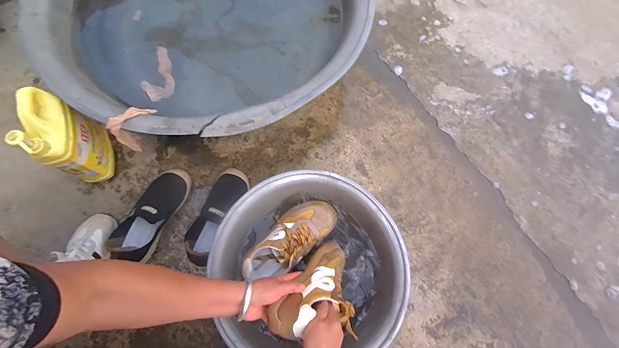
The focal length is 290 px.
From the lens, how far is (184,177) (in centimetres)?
74.6

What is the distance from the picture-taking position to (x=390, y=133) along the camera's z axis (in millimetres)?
846

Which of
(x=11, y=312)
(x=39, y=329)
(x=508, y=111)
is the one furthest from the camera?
(x=508, y=111)

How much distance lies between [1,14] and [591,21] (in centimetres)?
190.0

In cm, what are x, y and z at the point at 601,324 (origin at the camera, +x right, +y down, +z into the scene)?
(74.7, 38.5, 75.2)

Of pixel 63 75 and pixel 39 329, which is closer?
pixel 39 329

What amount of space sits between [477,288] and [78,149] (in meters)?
0.983

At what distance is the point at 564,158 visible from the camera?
85.6 centimetres

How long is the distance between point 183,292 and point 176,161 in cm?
46.0

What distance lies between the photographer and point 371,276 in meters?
0.659

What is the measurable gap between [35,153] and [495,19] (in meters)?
1.293

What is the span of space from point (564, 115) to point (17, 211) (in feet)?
5.060

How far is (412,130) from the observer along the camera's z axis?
2.799 feet

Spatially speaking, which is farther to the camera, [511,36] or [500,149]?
[511,36]

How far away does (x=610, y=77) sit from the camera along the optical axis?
0.934m

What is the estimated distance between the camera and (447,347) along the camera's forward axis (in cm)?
69.8

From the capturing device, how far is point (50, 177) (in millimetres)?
764

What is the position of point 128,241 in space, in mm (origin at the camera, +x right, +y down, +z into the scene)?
(-422, 157, 686)

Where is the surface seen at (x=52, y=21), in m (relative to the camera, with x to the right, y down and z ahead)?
(-0.614, -0.363, 0.702)

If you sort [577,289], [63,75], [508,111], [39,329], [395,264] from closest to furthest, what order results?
[39,329] → [395,264] → [63,75] → [577,289] → [508,111]

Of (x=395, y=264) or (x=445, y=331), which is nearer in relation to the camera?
(x=395, y=264)

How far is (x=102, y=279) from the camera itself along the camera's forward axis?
35.1 centimetres

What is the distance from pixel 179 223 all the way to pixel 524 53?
1.158 m
